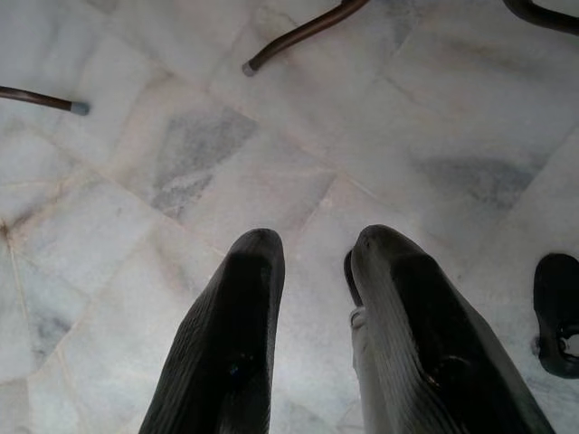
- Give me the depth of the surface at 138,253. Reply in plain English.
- Depth: 0.729 meters.
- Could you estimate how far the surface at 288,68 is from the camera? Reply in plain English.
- The camera is 0.697 meters from the surface at 288,68.
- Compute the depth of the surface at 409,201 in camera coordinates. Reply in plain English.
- The surface at 409,201 sits about 0.644 meters away.
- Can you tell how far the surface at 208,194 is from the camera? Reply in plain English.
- 0.709 meters from the camera.
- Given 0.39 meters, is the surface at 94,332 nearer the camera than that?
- no
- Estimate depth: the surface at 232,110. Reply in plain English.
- Roughly 0.711 meters from the viewpoint.
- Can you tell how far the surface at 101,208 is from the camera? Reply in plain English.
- About 0.750 meters.
